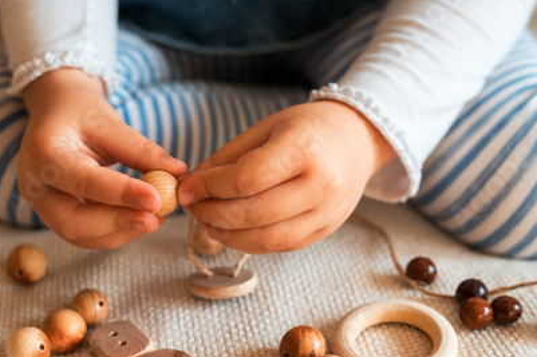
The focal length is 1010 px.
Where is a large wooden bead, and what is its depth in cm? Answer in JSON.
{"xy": [301, 348], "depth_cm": 44.0}
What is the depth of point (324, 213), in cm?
44.7
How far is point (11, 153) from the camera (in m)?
0.544
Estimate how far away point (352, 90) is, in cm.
47.8
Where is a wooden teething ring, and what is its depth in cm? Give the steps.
Location: (403, 317)
Edge pixels: (334, 336), (457, 344)
Size in the image = √((457 − 334)² + (344 − 336)²) = 123 px
Physical size ≈ 5.6 cm
Depth = focal length × physical size / size in the image = 1010 × 5.6 / 123 = 46.0 cm
